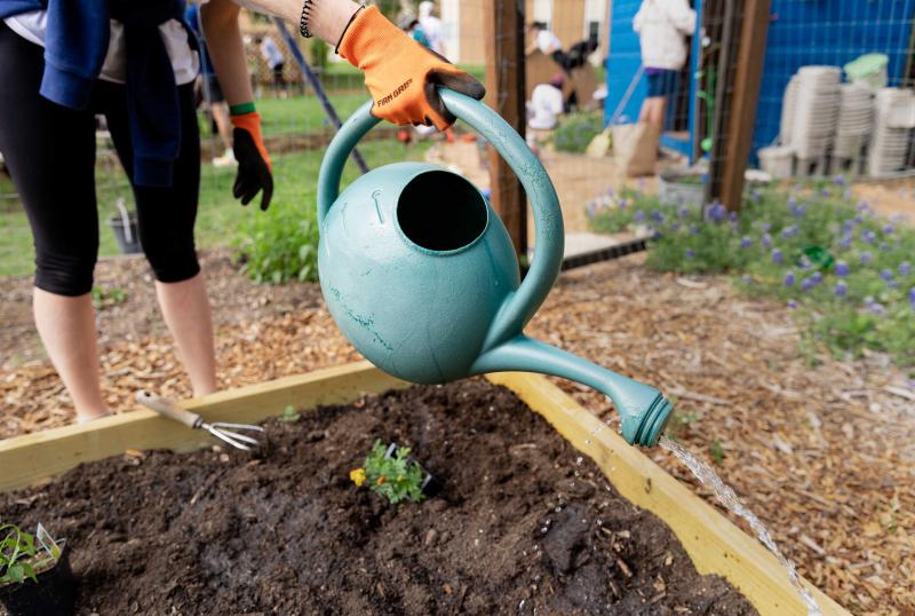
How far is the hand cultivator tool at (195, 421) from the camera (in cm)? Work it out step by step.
Edge pixels: (138, 403), (258, 440)
True span parallel to the image plane ≈ 31.5 cm
Apparent span = √((258 - 138)² + (440 - 403)²) = 126 px
Focal length ≈ 680 px
Depth = focal length · true span / apparent span = 680 · 31.5 / 126 = 170.0 cm
